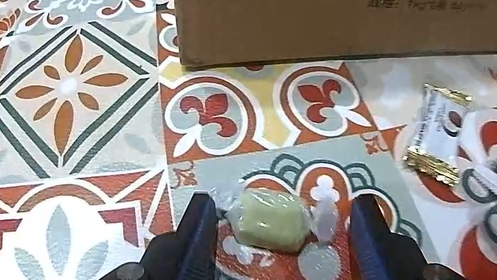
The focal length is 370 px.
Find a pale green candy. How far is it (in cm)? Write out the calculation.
Position in the image: (268, 217)
Edges: (228, 211), (309, 226)
Span in pixels = sqrt((309 - 228)^2 + (226 - 211)^2) = 82 px
Real span ≈ 2.8 cm
Distance = focal length * real span / span in pixels = 370 * 2.8 / 82 = 12.6 cm
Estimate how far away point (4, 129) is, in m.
0.14
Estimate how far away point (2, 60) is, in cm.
16.1
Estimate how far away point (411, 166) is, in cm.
15.2
